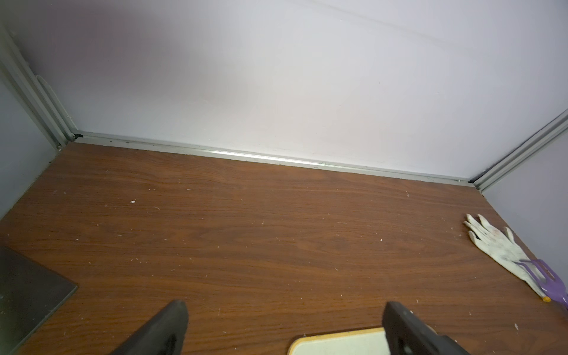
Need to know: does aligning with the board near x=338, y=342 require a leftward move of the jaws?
no
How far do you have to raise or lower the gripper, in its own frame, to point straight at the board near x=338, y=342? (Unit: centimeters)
21.9cm down
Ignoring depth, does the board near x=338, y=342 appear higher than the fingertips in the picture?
no
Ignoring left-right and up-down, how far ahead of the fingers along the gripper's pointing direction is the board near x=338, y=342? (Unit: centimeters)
around 9.8cm
